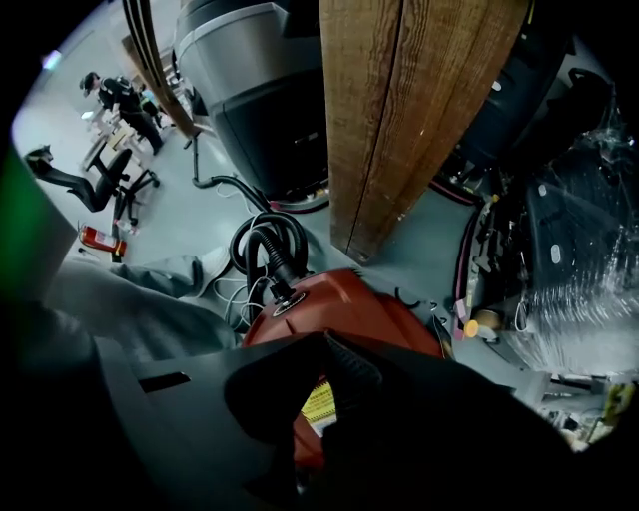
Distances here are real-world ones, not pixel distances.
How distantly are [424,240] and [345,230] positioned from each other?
41.4 centimetres

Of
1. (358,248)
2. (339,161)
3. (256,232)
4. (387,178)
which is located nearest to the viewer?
(387,178)

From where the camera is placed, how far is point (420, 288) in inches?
20.67

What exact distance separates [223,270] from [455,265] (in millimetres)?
1006

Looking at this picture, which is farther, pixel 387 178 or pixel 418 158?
pixel 387 178

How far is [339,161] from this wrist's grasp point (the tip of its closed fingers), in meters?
0.229

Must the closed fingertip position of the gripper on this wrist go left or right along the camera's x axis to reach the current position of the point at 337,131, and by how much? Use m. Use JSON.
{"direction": "right", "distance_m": 0.025}

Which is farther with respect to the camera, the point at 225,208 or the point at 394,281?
the point at 225,208

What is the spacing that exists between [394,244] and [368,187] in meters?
0.425

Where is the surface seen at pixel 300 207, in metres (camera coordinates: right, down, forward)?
(-0.097, -0.204, 0.589)

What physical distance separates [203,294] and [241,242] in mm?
299

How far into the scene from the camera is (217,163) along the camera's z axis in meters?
0.789

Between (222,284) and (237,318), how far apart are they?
15.8 centimetres

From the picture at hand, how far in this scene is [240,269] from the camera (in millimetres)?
533

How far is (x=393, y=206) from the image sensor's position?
8.51 inches

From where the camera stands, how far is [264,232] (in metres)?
0.357

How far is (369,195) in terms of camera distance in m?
0.232

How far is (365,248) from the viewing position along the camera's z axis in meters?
0.404

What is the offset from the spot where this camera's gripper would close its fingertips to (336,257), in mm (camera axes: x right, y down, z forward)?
(57, -50, 462)

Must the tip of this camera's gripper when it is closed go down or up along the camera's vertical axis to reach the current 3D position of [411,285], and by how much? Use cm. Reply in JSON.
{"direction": "down", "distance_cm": 5.8}

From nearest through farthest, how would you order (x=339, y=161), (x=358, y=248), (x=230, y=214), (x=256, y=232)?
(x=339, y=161) → (x=256, y=232) → (x=358, y=248) → (x=230, y=214)

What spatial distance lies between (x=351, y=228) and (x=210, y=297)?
0.637 meters

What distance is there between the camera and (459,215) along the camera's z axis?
0.592m

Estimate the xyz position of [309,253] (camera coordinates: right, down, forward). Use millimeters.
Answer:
(-58, -16, 581)

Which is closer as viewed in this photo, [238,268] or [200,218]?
[238,268]

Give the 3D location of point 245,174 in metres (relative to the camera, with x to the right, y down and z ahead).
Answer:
(-0.269, -0.284, 0.441)

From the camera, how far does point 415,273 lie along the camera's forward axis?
1.777 feet
